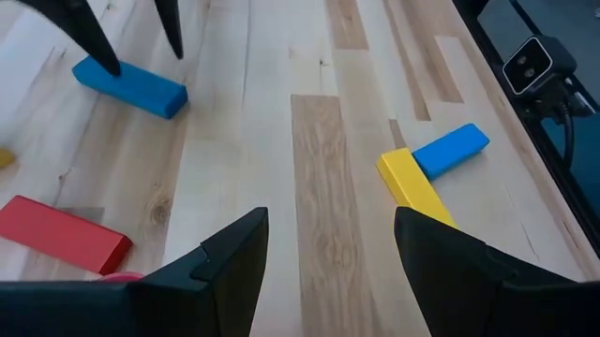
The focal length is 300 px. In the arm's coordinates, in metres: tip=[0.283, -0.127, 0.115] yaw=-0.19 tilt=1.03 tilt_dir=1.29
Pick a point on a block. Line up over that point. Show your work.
Block: pixel (94, 77)
Where the gripper would land: (296, 302)
Offset right in the picture ≈ -0.172 m
Offset up in the picture ≈ 0.160 m
Picture right, in the arm's axes = (cos(yaw), sin(yaw)) = (cos(-0.19), sin(-0.19)) = (0.982, -0.189)
Picture up, in the arm's axes = (-sin(yaw), cos(yaw)) = (0.189, 0.982)
Move = offset right · picture right + offset up · picture up = -0.172 · (0.982, -0.189) + 0.160 · (0.189, 0.982) = (-0.139, 0.190) m
New position = tip + move = (0.283, -0.127) + (-0.139, 0.190) = (0.144, 0.063) m
Distance to move = √((-0.139)² + 0.190²) = 0.235 m
Lined up before moving (within 0.02 m)? 0.235 ≥ 0.02, so no
